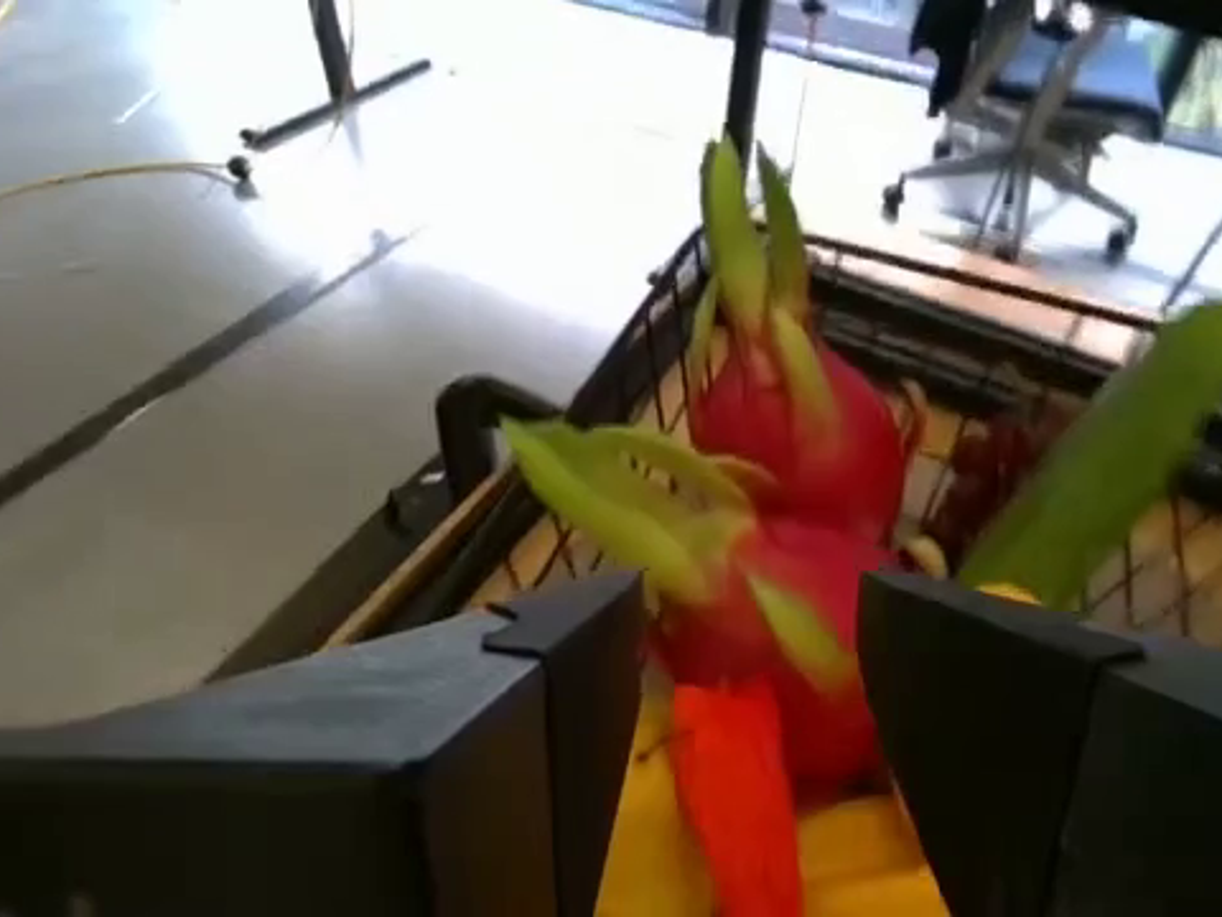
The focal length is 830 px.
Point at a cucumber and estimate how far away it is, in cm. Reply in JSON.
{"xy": [1108, 459], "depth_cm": 29.6}
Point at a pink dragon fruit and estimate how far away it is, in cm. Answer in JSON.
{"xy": [790, 531], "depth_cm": 28.1}
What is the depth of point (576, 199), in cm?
241.0
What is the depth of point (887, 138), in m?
2.629
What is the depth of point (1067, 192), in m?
2.354
